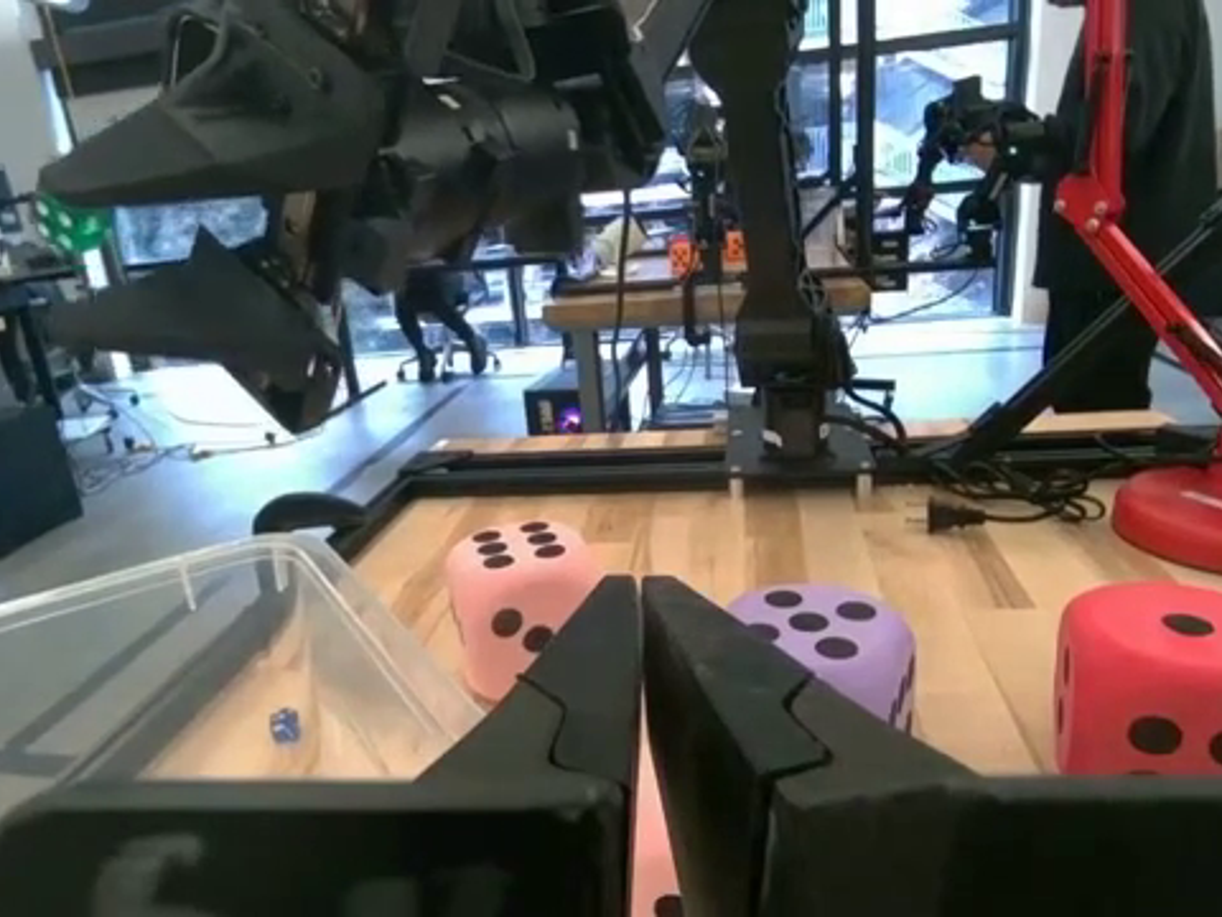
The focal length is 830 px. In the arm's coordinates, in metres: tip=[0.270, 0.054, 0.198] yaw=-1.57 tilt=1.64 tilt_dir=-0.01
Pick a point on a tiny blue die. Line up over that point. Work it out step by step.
Tiny blue die: pixel (281, 727)
Spot straight below the gripper: below the image
Error right in the image ≈ -0.189 m
Error up in the image ≈ 0.290 m
Image right, in the arm's axes = (cos(yaw), sin(yaw)) = (cos(-1.57), sin(-1.57)) = (0.001, -1.000)
Image up, in the arm's axes = (-sin(yaw), cos(yaw)) = (1.000, 0.001)
Move = error right · image right + error up · image up = -0.189 · (0.001, -1.000) + 0.290 · (1.000, 0.001) = (0.290, 0.189) m
Goal = tip + move = (0.270, 0.054) + (0.290, 0.189) = (0.560, 0.243) m
Distance to move = √(0.290² + 0.189²) = 0.346 m
Already lined up (within 0.02 m)? 0.346 ≥ 0.02, so no
